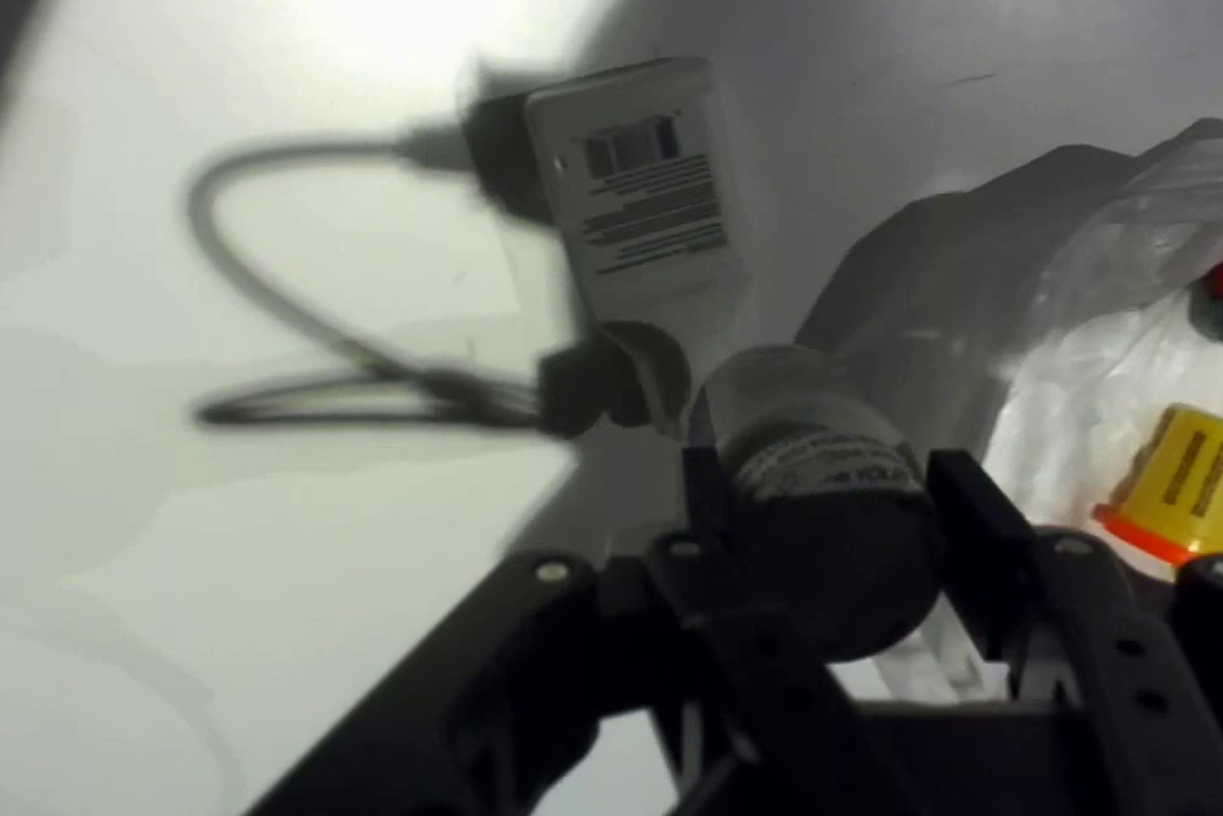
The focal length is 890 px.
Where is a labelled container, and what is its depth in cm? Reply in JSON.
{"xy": [1188, 510], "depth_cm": 33.0}
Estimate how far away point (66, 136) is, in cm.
26.6
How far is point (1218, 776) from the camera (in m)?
0.076
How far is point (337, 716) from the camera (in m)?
0.351
